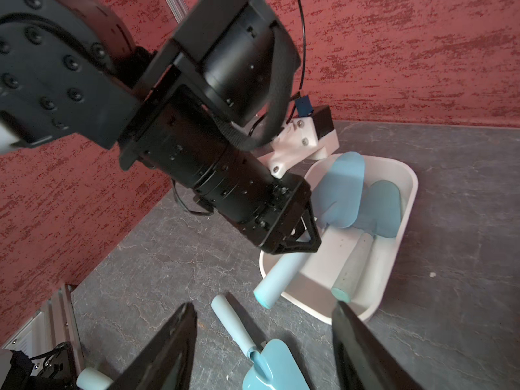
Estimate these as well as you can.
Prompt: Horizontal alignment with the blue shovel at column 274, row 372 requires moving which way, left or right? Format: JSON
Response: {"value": "right"}

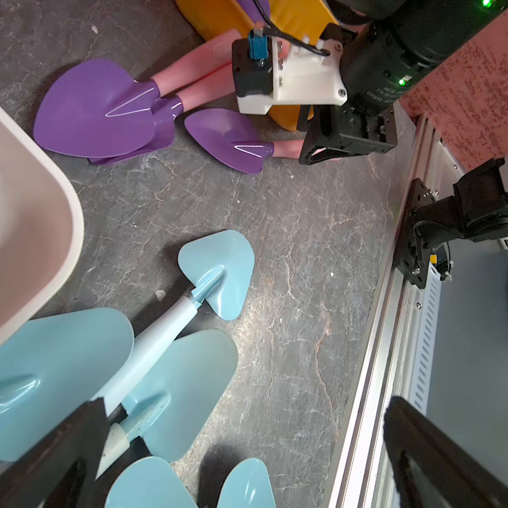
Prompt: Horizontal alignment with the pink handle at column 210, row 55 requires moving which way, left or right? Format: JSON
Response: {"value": "left"}

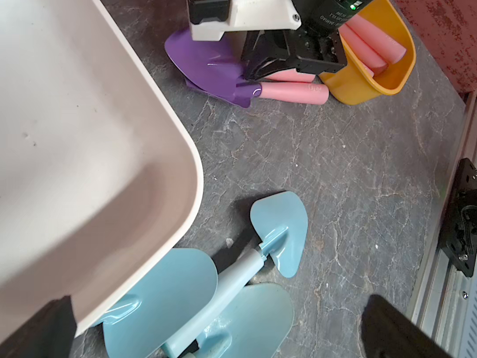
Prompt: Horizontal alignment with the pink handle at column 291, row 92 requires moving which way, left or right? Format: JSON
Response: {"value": "right"}

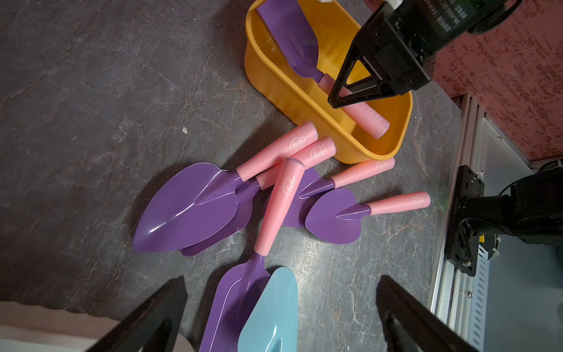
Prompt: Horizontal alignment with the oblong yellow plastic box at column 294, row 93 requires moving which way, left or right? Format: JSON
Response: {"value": "right"}

